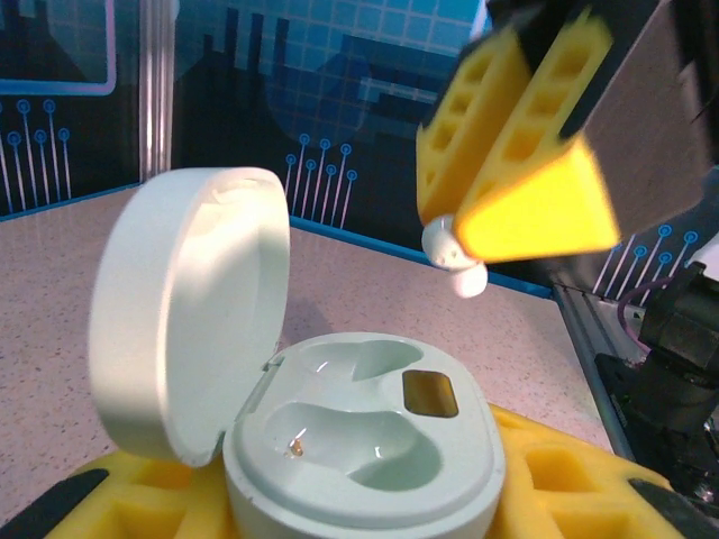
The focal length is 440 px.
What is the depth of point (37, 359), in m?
0.334
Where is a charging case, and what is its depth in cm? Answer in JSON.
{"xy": [348, 435], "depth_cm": 6.4}
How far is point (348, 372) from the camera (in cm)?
8.5
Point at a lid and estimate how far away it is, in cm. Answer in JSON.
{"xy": [191, 297], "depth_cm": 6.3}
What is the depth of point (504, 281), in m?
0.713
